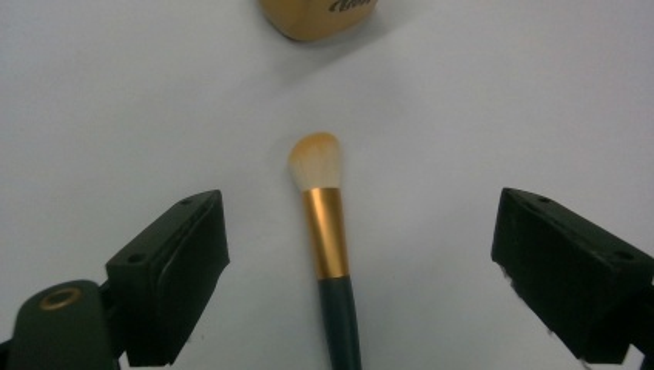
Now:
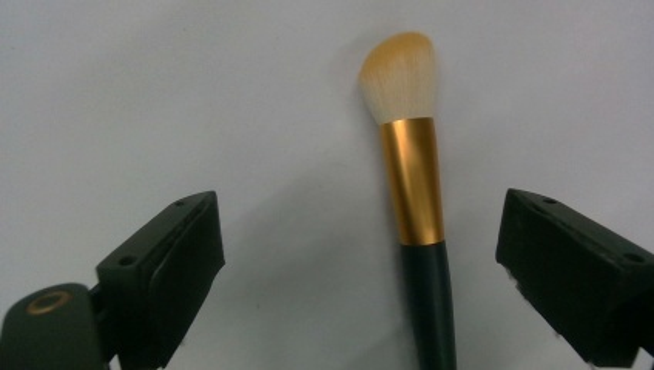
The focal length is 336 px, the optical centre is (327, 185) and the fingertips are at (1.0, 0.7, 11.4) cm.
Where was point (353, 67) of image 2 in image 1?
[284, 153]
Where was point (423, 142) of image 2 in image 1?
[333, 205]
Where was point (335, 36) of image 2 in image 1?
[272, 132]
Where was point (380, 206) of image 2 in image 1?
[302, 253]
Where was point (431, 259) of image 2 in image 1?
[340, 290]
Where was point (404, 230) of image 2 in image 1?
[320, 267]
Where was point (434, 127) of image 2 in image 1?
[340, 195]
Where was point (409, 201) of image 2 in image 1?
[323, 245]
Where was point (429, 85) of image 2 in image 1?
[336, 166]
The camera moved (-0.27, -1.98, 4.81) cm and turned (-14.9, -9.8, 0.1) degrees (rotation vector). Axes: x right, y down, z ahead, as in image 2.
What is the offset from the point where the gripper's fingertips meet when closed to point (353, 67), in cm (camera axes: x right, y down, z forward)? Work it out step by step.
In image 1: (284, 153)
Lens distortion: small
With the camera's turn undone = (284, 153) rotated by (14.9, 9.8, -0.1) degrees = (341, 61)
Parallax in x = 341 - 353 = -12 px
Pixels from centre = 341 - 327 = 14 px
Depth = (focal length × move right - pixels from centre × move ahead) / parallax = (336 × (-0.27) - 14 × 4.81) / (-12) = (-90.72 - 67.34) / (-12) = -158.06 / (-12) = 13.2 cm
Right of the camera = (x - centre x) × depth / focal length = (353 - 327) × 13.2 / 336 = 1.0 cm
Down from the camera = (y - centre y) × depth / focal length = (67 - 185) × 13.2 / 336 = -4.6 cm
From the fingertips = (right, down, depth) - fingertips = (1.0, -4.6, 13.2) - (1.0, 0.7, 11.4) = (0.0, -5.3, 1.8) cm
Between the fingers? no
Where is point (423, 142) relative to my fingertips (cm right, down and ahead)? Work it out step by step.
In image 1: (333, 205)
Lens distortion: small
With the camera's turn undone = (333, 205) rotated by (14.9, 9.8, -0.1) degrees = (392, 116)
Parallax in x = 392 - 423 = -31 px
Pixels from centre = 392 - 327 = 65 px
Depth = (focal length × move right - pixels from centre × move ahead) / parallax = (336 × (-0.27) - 65 × 4.81) / (-31) = (-90.72 - 312.65) / (-31) = -403.37 / (-31) = 13.0 cm
Right of the camera = (x - centre x) × depth / focal length = (423 - 327) × 13.0 / 336 = 3.7 cm
Down from the camera = (y - centre y) × depth / focal length = (142 - 185) × 13.0 / 336 = -1.7 cm
From the fingertips = (right, down, depth) - fingertips = (3.7, -1.7, 13.0) - (1.0, 0.7, 11.4) = (2.7, -2.4, 1.6) cm
Between the fingers? no
